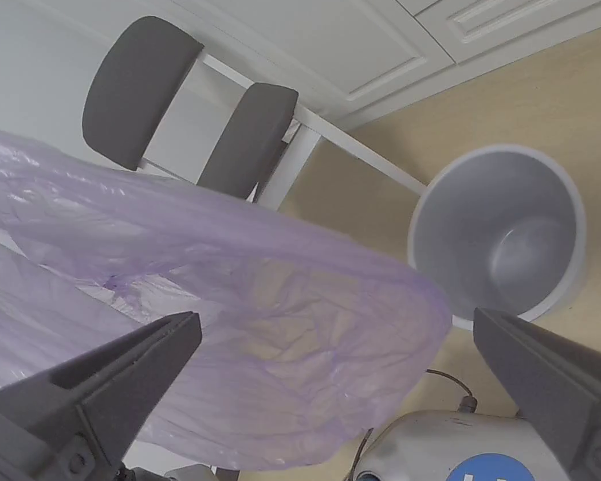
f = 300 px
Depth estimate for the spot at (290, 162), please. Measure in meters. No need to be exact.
0.49 meters
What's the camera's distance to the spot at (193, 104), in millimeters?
1089 millimeters
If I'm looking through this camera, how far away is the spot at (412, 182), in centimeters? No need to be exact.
60 centimeters
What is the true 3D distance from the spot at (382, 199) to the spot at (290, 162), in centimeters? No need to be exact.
40 centimeters
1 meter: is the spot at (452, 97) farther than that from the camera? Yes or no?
No
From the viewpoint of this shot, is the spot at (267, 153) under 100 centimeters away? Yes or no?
Yes
